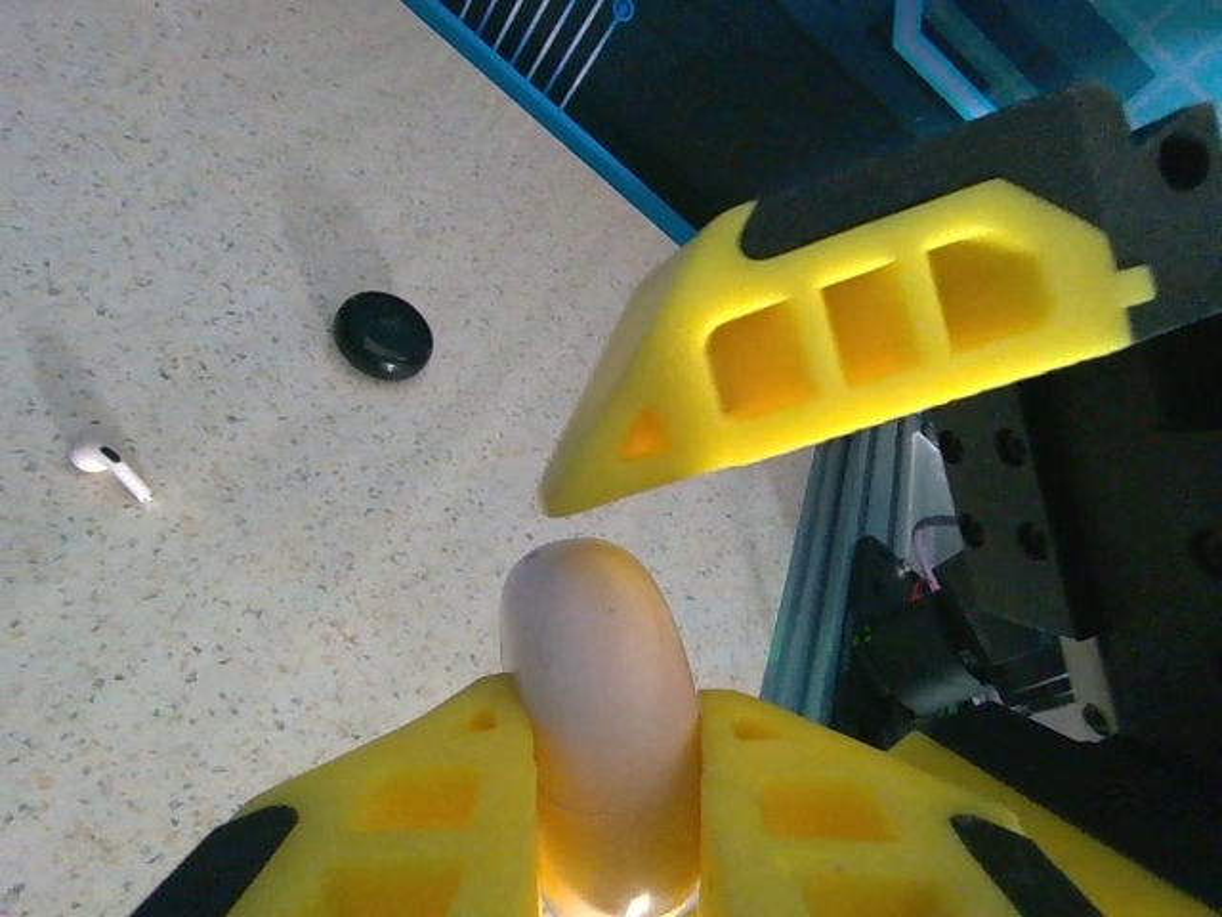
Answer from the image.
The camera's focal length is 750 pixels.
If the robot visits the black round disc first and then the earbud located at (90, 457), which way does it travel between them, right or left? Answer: left
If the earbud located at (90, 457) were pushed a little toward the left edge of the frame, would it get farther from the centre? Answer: yes
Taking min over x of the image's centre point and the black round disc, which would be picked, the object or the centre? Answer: the object
